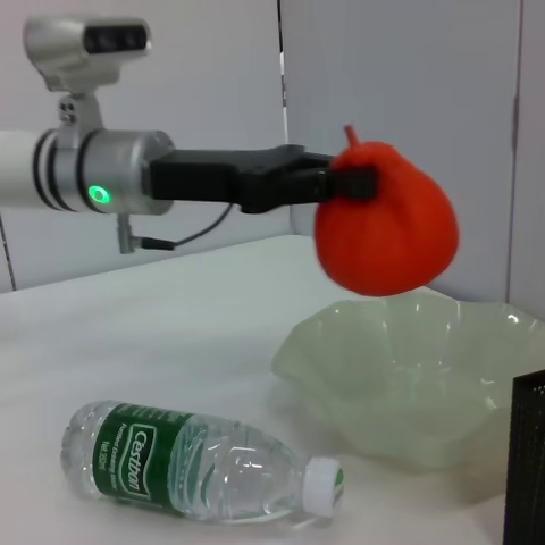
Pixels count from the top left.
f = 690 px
Input: For my lab report, what is the width of the bottle? In mm, please. A rough figure will do.
Output: 62
Input: Please estimate the real-world length of the bottle, taking its longest visible dimension. In mm, please. A rough figure will do.
Output: 177
Input: how far is the plate located at (416, 386) from the bottle located at (199, 477) in real life
In mm, please. A rough figure will do.
Output: 231
Input: How far away from the viewer does the plate sit? In mm, please. A rough figure will do.
Output: 562
